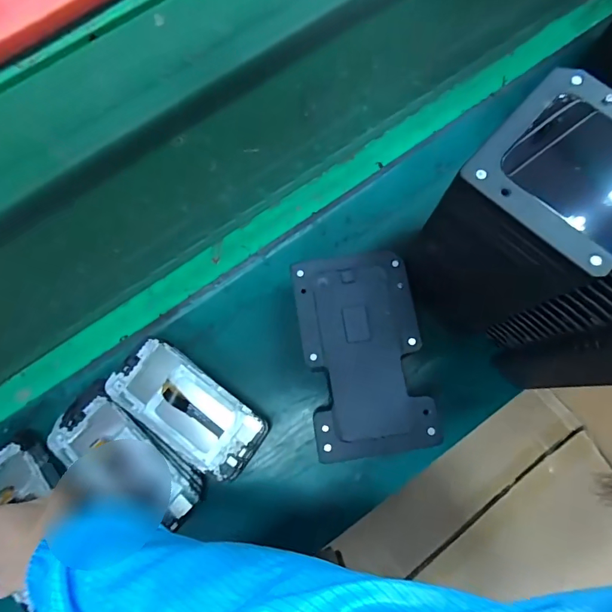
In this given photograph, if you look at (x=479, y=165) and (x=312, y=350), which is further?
(x=312, y=350)

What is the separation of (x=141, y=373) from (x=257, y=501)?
0.18m

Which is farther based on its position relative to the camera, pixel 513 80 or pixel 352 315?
pixel 513 80

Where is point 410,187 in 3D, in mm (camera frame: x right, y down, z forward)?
(128, -145, 505)

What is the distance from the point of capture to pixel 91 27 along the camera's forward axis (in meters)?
0.56

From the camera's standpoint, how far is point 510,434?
1.994ft

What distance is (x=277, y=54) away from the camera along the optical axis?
0.57m

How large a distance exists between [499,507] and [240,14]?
77.2 cm

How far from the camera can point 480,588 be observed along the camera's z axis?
1.713 feet

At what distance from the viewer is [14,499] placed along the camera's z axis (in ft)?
1.31

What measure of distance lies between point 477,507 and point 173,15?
2.621 ft

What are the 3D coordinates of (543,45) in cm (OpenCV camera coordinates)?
(31.8, -34.8, 55.2)

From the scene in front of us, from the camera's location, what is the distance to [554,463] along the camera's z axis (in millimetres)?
582

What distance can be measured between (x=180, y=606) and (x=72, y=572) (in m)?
0.10

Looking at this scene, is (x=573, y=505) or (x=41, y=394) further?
(x=573, y=505)

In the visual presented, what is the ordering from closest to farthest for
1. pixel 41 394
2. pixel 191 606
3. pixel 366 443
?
pixel 191 606, pixel 366 443, pixel 41 394

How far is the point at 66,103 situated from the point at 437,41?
1.648 ft

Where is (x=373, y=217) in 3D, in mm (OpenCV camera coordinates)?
(81, -106, 495)

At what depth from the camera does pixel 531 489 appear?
1.892ft

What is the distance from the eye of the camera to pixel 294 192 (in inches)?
20.39

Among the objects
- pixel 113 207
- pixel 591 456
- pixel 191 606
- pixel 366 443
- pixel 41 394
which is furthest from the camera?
pixel 591 456

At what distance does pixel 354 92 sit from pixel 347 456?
45.6 cm

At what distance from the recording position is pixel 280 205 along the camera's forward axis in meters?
0.51
